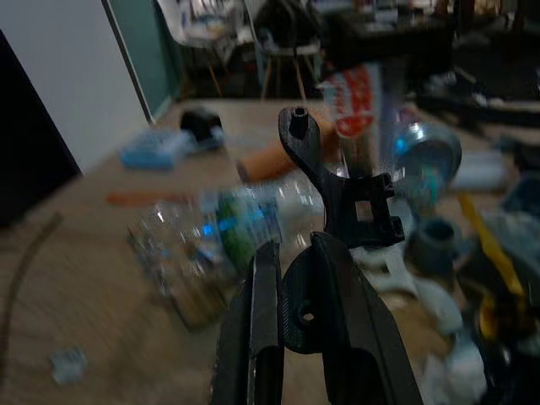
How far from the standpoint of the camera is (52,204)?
17.94 inches

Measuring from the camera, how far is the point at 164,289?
291 mm

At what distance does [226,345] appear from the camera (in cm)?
7.2

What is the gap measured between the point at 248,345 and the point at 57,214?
0.444 metres

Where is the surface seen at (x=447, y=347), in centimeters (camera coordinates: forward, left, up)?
(22.0, -11.6, -9.7)

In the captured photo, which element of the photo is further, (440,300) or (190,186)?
(190,186)

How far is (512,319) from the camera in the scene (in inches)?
8.19

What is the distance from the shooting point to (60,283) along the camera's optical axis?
12.69 inches

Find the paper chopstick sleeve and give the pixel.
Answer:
[359, 101]

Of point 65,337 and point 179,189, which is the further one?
point 179,189

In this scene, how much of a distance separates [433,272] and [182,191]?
0.299 m

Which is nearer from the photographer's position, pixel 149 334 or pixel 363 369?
pixel 363 369

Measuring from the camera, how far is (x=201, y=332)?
0.848 ft

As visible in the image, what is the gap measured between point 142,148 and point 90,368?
13.41 inches

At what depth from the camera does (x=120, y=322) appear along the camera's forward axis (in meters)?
0.275

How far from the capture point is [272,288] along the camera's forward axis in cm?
8.1

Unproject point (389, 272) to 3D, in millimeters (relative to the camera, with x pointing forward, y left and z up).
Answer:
(266, -94, -59)

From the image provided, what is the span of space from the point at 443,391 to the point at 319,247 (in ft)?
0.540
